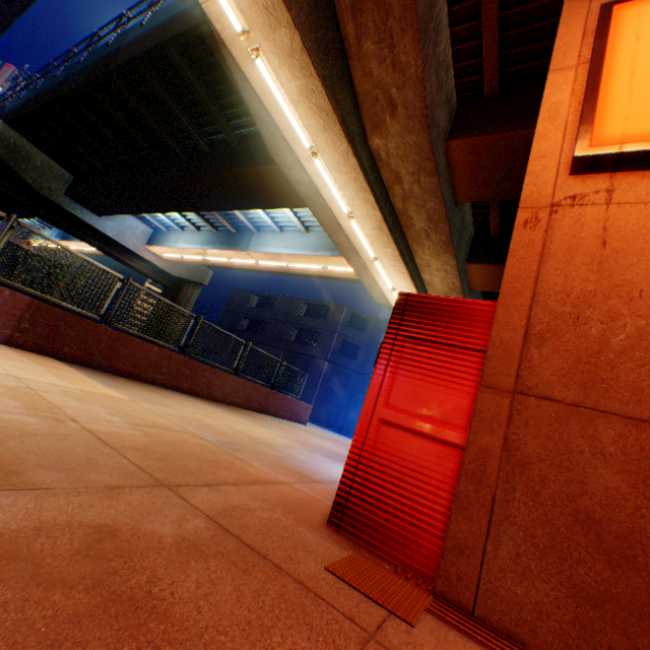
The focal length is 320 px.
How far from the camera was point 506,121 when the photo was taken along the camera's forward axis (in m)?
7.29

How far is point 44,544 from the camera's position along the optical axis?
118cm

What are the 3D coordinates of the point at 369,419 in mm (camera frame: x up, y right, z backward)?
(-780, 363, -2668)

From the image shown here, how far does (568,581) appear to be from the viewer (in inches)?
67.0

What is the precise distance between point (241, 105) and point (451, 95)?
700cm

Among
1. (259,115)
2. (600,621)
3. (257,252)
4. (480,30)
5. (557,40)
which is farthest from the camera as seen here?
(257,252)

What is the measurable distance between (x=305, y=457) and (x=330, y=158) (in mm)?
6433

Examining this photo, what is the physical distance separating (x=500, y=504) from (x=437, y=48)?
802cm

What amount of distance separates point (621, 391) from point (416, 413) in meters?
1.23

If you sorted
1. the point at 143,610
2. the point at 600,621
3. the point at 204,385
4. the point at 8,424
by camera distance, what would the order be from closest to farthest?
the point at 143,610 < the point at 600,621 < the point at 8,424 < the point at 204,385

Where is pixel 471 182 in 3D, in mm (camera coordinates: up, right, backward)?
(3790, 3898, -8633)

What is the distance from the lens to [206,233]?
20906 millimetres

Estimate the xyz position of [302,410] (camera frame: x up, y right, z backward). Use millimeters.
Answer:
(-3792, -1010, -14359)

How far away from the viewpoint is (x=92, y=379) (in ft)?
18.2

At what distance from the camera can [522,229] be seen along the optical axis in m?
2.54

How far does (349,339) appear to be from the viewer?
3262 cm

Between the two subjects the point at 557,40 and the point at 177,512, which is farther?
the point at 557,40

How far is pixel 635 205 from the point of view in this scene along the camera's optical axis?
88.4 inches

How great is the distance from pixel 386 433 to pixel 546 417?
1.08m

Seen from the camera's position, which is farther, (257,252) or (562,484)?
(257,252)

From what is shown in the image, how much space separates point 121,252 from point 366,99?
23.2 metres

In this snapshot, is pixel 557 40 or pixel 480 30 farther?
pixel 480 30

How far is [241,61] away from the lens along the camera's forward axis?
6.01m
